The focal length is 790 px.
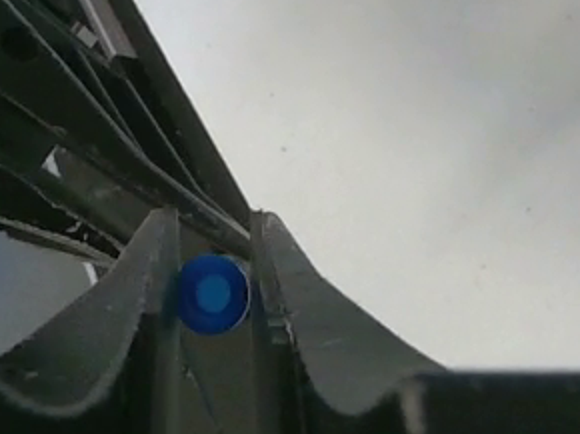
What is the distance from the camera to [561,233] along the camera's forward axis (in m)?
0.329

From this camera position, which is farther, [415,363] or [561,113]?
[561,113]

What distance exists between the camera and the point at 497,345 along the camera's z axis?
1.147 ft

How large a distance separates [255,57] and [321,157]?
0.087m

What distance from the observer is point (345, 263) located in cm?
41.6

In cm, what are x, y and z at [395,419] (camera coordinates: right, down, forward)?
(0.5, 1.0, 4.0)

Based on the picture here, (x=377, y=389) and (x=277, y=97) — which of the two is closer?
(x=377, y=389)

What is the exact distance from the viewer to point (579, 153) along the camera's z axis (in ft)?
1.061

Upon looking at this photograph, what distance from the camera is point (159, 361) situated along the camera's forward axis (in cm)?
8.6

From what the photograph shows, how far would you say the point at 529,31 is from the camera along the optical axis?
0.340 meters

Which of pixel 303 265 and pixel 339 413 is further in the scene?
pixel 303 265

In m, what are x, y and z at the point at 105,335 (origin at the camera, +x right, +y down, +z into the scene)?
(-0.020, 0.013, 0.086)

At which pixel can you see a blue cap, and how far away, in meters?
[215, 295], 0.123 meters

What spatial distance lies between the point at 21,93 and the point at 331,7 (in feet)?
0.920

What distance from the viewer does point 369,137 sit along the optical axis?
40.5cm

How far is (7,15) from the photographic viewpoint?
0.170 m

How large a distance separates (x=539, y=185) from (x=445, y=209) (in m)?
0.049

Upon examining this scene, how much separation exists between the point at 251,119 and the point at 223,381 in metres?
0.158
